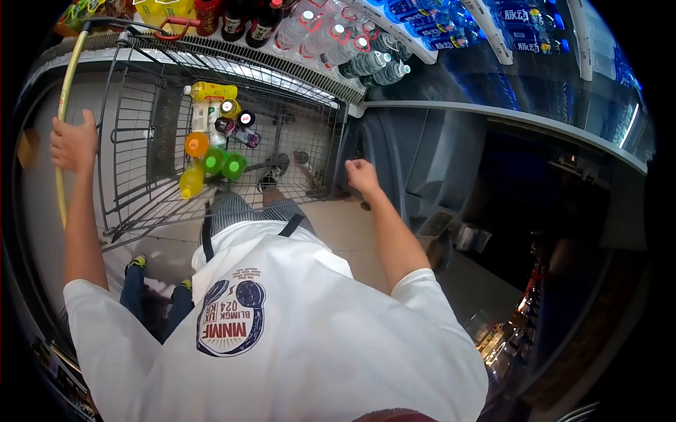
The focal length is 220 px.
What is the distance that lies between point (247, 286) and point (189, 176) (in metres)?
0.522

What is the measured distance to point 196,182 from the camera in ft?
1.956

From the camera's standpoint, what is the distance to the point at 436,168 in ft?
2.266

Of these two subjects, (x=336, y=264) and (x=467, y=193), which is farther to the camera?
(x=467, y=193)

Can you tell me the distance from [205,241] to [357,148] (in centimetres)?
76.7

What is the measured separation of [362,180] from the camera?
53.2 cm

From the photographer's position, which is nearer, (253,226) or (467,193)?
(253,226)

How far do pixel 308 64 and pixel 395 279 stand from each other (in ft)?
2.761

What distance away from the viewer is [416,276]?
363mm

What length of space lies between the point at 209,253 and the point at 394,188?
655 mm

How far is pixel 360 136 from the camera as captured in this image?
3.178 ft

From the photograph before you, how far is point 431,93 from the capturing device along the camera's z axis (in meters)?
0.684

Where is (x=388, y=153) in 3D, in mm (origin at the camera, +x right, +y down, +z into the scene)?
(234, -227, 833)

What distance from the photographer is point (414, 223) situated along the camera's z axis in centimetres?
76.4

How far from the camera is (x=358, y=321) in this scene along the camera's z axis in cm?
23.8

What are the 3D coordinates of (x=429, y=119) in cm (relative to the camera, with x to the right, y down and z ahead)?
(37.8, -34.8, 71.6)

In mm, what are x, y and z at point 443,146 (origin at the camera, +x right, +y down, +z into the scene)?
(402, -226, 670)

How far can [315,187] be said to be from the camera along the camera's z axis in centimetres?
132.9

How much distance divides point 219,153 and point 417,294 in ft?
2.220

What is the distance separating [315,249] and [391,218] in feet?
0.576
